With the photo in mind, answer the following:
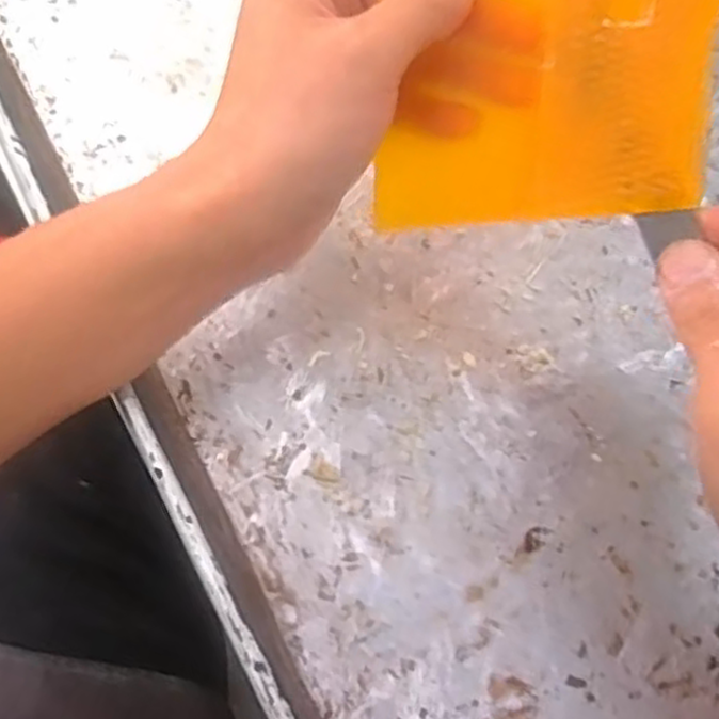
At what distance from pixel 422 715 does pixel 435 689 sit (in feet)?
0.035

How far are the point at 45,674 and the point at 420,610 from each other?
20.5 centimetres

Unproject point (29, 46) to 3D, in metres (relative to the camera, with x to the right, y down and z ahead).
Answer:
(-0.170, -0.161, 0.402)

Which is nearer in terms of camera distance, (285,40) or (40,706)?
(285,40)

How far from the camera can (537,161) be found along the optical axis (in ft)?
0.951

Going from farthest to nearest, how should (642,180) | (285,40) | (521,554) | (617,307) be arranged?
(617,307)
(521,554)
(642,180)
(285,40)

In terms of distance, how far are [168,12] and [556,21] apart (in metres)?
0.229

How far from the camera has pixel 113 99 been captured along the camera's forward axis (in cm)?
39.9

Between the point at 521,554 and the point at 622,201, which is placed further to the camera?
the point at 521,554

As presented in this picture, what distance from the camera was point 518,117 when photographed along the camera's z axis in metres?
0.288

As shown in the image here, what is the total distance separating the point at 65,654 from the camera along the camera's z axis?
42.1cm

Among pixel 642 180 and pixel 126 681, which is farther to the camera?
pixel 126 681

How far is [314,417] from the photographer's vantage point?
360 millimetres

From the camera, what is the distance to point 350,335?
37.1cm

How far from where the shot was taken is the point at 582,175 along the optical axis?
28.7 cm

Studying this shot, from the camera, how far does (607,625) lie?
346 mm

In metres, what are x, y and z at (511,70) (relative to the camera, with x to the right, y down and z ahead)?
(0.051, -0.100, 0.285)

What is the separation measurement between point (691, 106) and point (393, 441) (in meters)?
0.172

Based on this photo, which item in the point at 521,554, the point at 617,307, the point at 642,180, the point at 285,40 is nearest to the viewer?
the point at 285,40

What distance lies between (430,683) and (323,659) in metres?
0.043

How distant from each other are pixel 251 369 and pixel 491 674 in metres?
0.158

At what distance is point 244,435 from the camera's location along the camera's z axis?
35.3cm

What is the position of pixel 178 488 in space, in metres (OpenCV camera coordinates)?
(-0.069, 0.048, 0.304)
